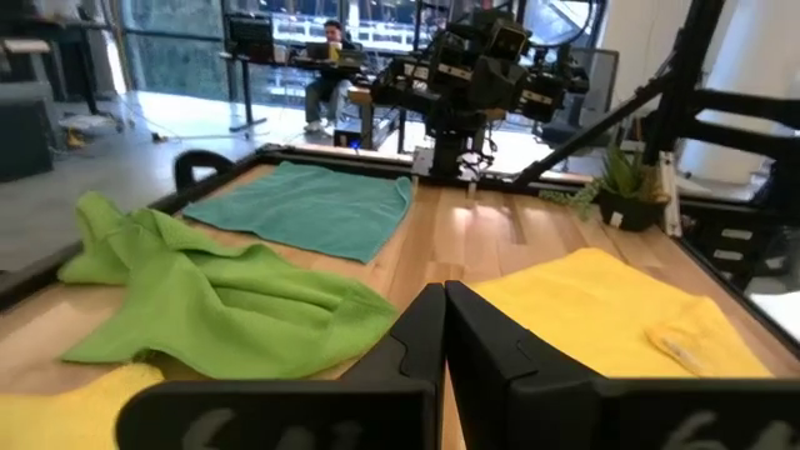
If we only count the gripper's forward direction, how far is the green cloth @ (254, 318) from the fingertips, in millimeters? 196 mm
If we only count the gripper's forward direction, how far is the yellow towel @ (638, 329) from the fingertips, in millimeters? 243 mm
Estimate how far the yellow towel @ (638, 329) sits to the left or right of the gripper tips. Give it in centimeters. 21.9 cm right
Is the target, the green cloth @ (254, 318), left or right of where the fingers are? left
